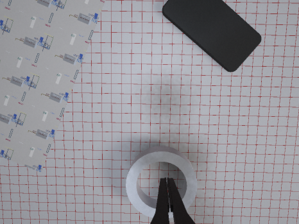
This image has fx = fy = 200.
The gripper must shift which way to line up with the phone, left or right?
right
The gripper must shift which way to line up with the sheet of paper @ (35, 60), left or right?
left
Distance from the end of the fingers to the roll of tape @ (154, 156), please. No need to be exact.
roughly 5 inches
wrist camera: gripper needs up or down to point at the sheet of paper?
up
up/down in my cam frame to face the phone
up
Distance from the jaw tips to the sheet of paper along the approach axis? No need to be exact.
roughly 6 inches
